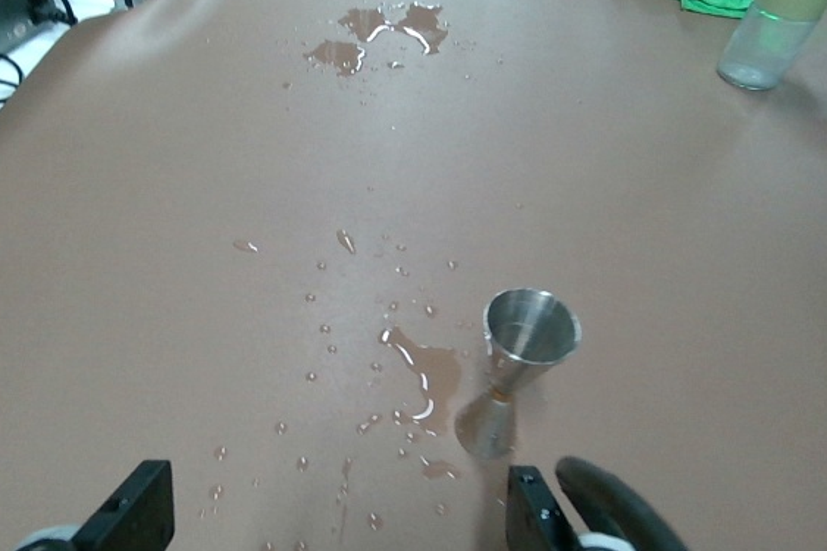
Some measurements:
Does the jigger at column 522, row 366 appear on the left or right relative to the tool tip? Right.
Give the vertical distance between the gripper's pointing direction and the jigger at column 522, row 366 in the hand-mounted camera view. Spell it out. One centimetre up.
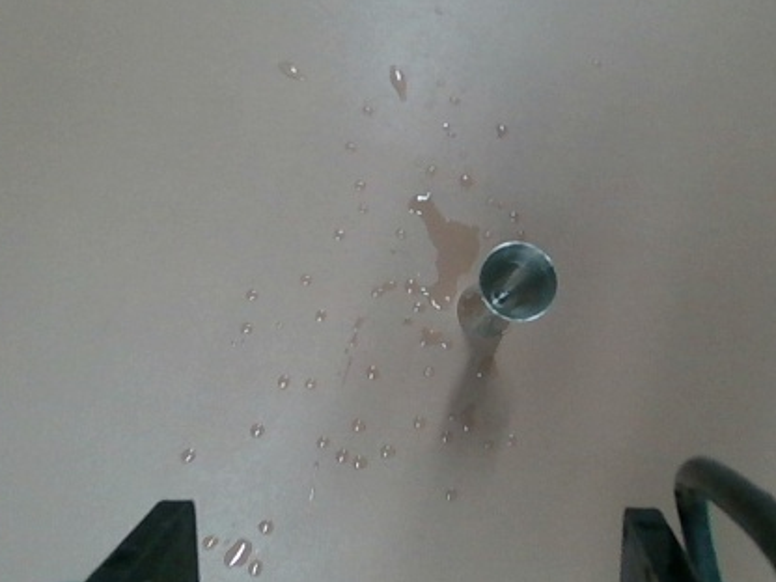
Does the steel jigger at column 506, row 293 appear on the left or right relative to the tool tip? Right.
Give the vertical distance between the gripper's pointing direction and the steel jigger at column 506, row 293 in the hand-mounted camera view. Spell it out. Two centimetres up.
